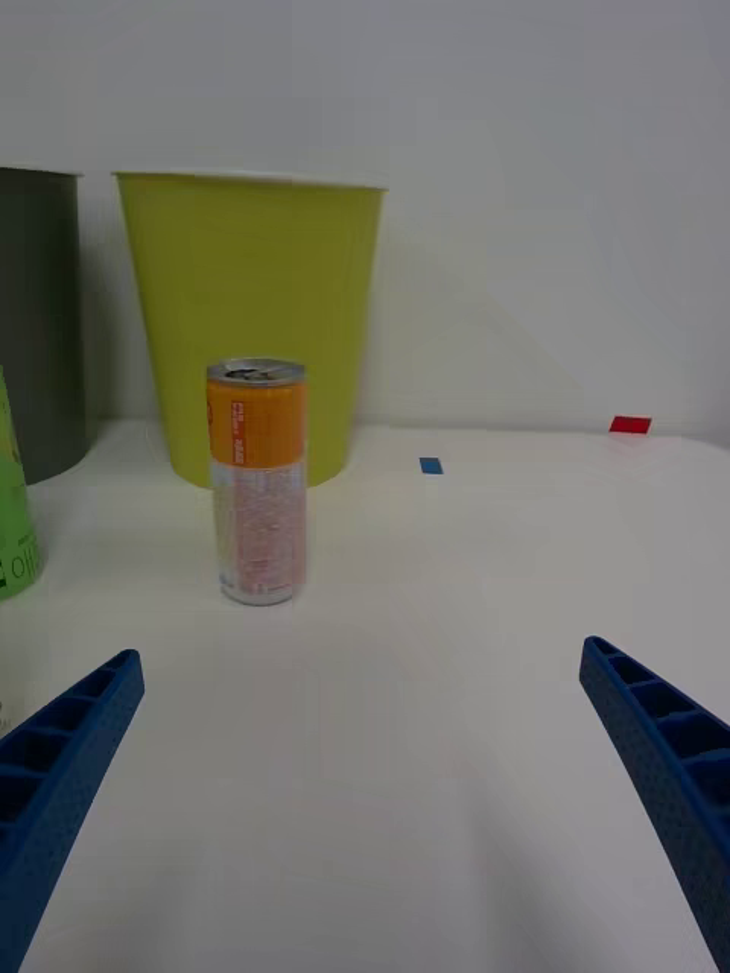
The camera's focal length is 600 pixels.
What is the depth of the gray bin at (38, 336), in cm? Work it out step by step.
True span ≈ 22.7 cm
Edges: (33, 170), (49, 477)
Span in pixels = √((49 − 33)² + (477 − 170)²) = 307 px
Depth = focal length × true span ÷ span in pixels = 600 × 22.7 ÷ 307 = 44.4 cm
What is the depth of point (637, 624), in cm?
35.1
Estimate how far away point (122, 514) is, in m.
0.438
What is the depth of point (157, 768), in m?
0.245
